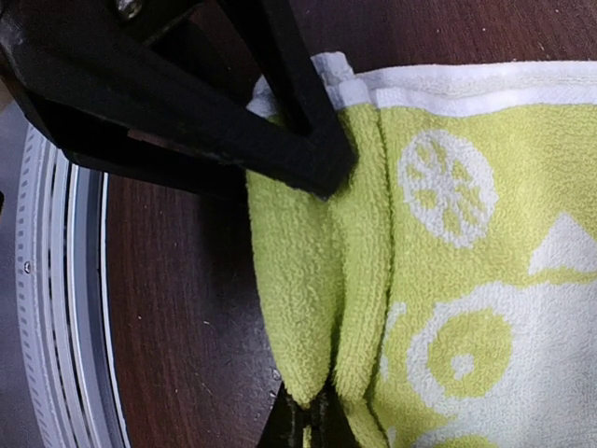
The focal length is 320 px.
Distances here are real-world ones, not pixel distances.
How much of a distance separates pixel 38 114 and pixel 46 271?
18.4 centimetres

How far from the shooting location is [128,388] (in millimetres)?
138

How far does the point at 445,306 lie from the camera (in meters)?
0.08

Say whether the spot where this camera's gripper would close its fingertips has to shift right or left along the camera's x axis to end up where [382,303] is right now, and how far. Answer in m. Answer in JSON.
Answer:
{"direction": "right", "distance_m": 0.020}

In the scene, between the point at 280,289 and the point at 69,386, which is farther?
the point at 69,386

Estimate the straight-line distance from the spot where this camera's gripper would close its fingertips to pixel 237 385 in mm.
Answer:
36

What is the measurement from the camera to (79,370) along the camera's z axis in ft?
0.51

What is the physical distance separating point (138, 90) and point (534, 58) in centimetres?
12.1

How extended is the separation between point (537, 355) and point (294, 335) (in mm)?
69

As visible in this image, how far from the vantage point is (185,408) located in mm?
122

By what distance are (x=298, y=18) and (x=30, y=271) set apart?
0.26 m

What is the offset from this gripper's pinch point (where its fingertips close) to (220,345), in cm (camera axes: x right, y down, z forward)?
(-3.5, -0.5, 2.5)

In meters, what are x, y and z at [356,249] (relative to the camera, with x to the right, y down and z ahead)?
(0.014, 0.007, 0.083)

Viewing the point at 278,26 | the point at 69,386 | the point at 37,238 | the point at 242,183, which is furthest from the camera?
the point at 37,238

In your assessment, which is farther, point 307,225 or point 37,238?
point 37,238

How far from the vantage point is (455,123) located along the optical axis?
0.08 m

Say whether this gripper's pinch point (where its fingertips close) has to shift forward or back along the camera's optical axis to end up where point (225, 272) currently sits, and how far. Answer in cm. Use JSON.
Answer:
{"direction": "forward", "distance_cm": 2.7}

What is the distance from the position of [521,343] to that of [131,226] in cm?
16.7

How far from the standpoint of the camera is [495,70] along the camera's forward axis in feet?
0.27

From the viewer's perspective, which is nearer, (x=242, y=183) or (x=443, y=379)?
(x=443, y=379)

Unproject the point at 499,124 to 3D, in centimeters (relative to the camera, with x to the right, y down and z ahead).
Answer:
(5.8, -2.9, 7.8)

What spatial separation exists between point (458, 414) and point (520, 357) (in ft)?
0.08

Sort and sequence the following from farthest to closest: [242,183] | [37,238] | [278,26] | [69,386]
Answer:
[37,238], [69,386], [242,183], [278,26]

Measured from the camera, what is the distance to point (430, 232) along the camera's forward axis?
0.08 meters

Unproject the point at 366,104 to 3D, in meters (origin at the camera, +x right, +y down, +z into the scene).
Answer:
(0.018, -0.034, 0.085)

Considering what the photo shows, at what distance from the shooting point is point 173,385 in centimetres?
12.6

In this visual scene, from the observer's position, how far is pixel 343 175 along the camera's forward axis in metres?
0.08
